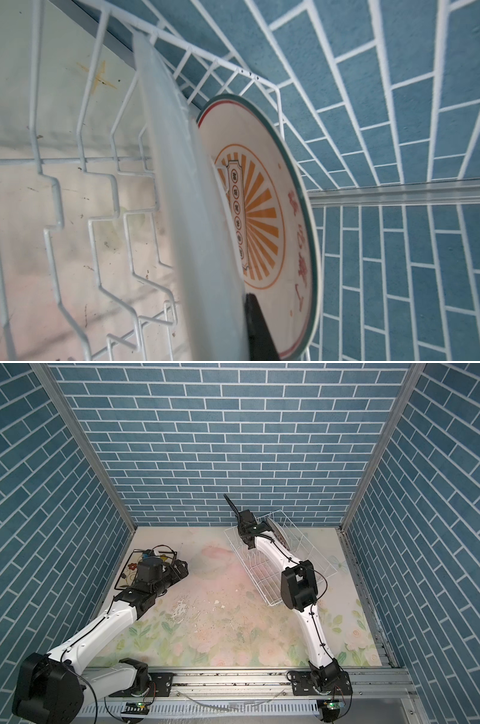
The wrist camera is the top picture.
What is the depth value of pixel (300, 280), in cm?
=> 11.1 cm
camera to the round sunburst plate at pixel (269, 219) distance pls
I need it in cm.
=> 14.6 cm
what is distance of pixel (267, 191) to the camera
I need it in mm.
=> 141 mm
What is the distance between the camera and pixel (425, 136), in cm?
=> 29.9 cm
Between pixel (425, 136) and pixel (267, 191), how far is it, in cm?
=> 29.9 cm
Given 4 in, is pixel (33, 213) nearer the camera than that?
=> no
